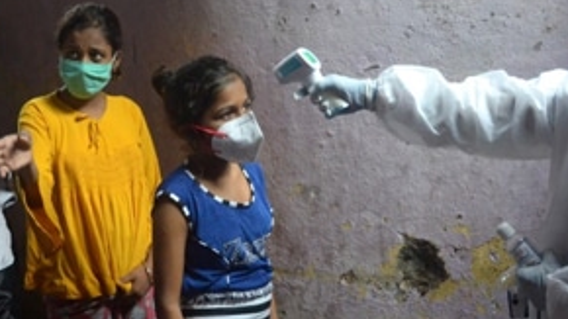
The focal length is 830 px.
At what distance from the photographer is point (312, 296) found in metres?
2.51

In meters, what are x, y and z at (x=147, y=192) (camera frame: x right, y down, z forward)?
(-0.38, 0.09, 2.32)

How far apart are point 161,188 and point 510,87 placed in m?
0.83

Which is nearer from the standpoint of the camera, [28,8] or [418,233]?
[418,233]

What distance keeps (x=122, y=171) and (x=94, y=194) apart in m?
0.11

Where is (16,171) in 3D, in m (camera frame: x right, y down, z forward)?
(-0.66, 0.03, 2.02)

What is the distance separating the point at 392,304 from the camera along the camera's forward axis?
8.05ft

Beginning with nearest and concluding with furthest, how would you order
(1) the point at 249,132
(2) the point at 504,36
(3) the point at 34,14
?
(1) the point at 249,132 → (2) the point at 504,36 → (3) the point at 34,14

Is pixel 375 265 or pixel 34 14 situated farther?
pixel 34 14

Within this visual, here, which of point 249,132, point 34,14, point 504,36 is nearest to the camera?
point 249,132

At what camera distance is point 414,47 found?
2.35 meters

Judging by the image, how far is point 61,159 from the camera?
2182 mm

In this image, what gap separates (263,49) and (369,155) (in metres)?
0.44

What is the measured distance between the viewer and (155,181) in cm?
238

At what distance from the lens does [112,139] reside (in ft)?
7.45

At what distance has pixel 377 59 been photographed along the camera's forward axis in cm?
237

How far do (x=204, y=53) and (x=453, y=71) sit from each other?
73 centimetres

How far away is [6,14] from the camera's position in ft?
10.4

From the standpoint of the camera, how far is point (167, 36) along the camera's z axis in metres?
2.58

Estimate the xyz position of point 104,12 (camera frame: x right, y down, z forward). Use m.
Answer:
(-0.49, -0.40, 2.27)

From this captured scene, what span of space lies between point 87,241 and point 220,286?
46cm

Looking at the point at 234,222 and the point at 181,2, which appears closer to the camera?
the point at 234,222

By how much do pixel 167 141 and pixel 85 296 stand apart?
0.67m
